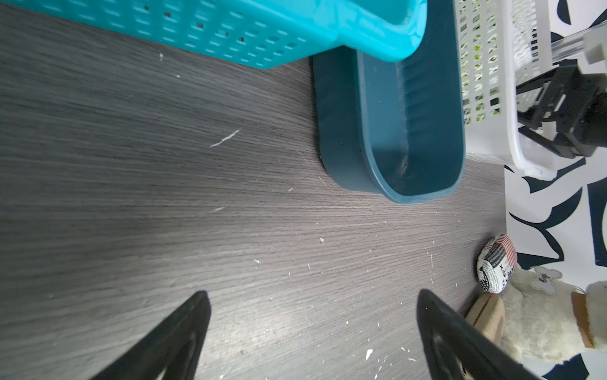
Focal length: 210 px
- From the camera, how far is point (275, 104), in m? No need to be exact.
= 0.17
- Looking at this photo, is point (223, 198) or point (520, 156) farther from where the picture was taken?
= point (520, 156)
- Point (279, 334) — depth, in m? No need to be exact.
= 0.16
